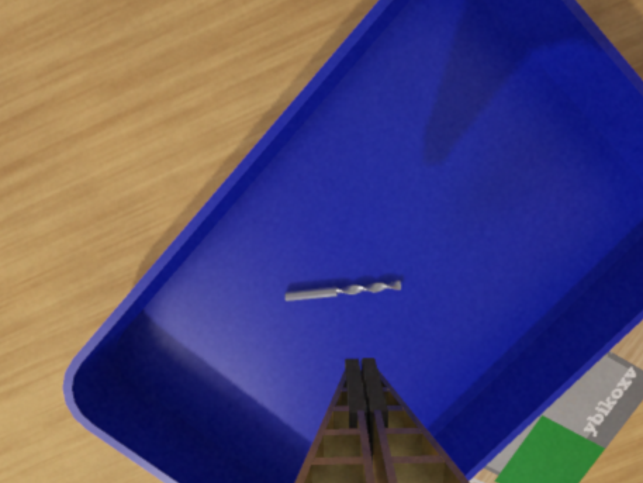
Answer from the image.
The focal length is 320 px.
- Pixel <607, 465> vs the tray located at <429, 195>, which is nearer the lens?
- The tray located at <429, 195>.
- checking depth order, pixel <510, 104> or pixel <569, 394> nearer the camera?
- Pixel <510, 104>.
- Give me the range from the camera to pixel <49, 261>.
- Around 18.9 cm.
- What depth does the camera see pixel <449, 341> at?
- Around 19.2 cm.
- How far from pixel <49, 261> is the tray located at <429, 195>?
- Around 21.7 cm.
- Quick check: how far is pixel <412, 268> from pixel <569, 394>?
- Around 13.6 cm.
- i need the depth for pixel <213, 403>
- Around 20.0 cm.
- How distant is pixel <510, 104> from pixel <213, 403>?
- Around 24.2 cm.
